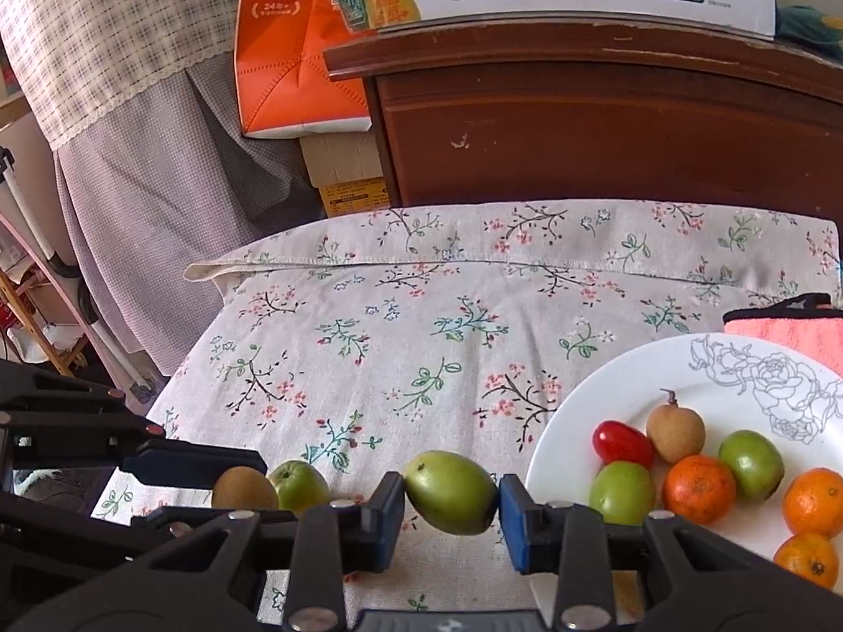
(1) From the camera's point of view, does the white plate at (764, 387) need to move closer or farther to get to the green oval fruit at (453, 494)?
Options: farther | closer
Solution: closer
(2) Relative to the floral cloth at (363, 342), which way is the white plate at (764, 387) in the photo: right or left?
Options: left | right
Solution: right
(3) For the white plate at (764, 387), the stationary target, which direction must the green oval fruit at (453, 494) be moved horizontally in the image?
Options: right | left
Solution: right
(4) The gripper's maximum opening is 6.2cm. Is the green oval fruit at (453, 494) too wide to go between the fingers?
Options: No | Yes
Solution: No
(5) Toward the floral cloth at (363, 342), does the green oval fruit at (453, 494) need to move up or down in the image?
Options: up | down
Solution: up
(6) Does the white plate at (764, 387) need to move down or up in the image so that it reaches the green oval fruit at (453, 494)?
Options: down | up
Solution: down
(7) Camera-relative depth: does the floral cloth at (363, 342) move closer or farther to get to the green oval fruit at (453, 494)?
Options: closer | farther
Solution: closer
